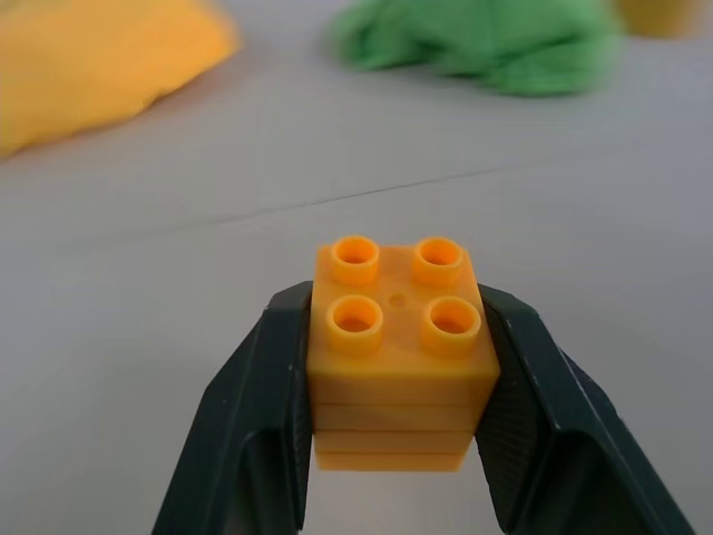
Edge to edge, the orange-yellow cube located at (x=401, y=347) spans 3 cm.
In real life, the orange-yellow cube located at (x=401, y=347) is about 4 cm long.
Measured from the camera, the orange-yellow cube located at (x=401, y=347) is 7 cm away.
